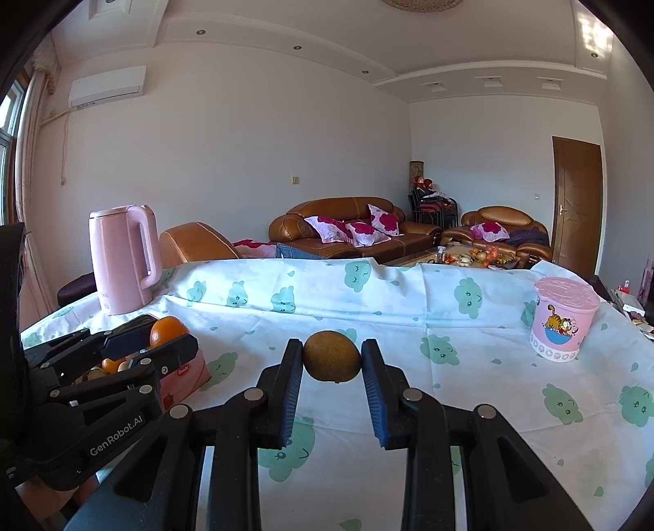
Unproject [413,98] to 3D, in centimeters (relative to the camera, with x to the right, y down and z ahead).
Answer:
(150.5, -331.1, 346.0)

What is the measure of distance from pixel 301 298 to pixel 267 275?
3.16 inches

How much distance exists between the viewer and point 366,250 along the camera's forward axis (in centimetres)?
232.4

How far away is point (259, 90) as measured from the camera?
6.850ft

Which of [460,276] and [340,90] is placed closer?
[460,276]

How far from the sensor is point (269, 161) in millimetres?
2420

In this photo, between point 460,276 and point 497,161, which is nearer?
point 460,276

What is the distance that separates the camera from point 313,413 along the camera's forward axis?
0.202 metres

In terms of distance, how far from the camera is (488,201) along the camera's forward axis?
3.252m

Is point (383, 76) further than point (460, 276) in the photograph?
Yes

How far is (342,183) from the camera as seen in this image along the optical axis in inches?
123.77

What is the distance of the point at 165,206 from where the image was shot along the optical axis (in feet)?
6.019

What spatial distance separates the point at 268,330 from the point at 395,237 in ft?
8.823

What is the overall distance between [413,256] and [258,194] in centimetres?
182.2

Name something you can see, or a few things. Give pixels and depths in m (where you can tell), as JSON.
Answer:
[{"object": "brown round fruit", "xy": [332, 361], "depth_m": 0.110}, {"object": "pink cartoon cup", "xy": [562, 320]}]

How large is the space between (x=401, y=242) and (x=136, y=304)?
256.8 centimetres

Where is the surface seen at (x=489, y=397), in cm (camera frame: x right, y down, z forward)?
(15.5, 11.4, 19.0)

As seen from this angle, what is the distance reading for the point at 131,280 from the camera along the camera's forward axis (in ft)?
1.290
